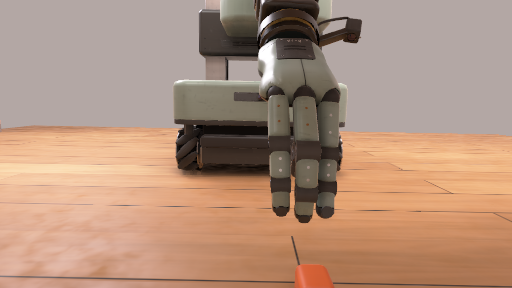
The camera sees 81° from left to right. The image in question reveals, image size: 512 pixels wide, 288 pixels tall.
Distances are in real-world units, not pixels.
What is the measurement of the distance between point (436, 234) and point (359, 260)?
0.174 m

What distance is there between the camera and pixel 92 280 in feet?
1.119

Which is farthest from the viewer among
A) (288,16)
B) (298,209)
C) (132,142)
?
(132,142)

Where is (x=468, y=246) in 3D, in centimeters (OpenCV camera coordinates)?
(31.4, 15.1, 44.0)

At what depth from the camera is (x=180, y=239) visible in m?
0.445

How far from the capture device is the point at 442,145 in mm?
1525

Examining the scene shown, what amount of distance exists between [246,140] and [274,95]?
22.53 inches

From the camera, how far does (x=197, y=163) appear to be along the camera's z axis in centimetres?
84.0

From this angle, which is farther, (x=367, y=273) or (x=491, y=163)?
(x=491, y=163)

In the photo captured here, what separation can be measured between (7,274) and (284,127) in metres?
0.377

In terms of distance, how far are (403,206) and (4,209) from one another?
0.766m

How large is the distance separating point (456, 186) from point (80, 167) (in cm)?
104.8

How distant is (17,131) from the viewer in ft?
5.857

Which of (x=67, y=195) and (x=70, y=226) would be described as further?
(x=67, y=195)

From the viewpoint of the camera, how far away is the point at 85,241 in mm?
433

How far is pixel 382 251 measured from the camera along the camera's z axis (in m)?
0.420

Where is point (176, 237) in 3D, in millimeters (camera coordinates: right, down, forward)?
(-120, 142, 451)

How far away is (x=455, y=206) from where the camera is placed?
24.11 inches

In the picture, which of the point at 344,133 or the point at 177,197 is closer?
the point at 177,197

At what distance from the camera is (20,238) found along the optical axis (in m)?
0.439

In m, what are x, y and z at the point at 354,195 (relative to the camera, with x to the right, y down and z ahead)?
(0.222, 0.116, 0.673)

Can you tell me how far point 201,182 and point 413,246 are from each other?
1.608 ft

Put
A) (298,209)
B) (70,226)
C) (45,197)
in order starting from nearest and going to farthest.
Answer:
(298,209) < (70,226) < (45,197)
